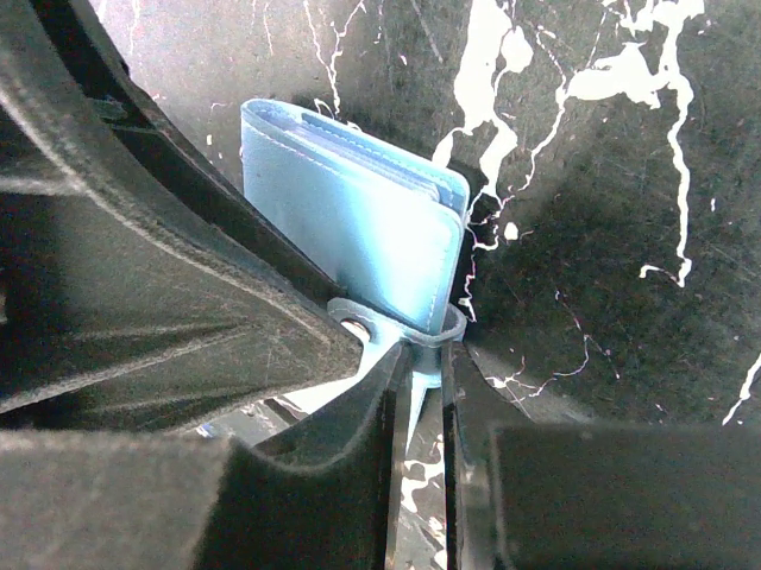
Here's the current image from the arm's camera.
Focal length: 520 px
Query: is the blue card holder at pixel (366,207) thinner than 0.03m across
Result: No
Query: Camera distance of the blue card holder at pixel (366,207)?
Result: Roughly 134mm
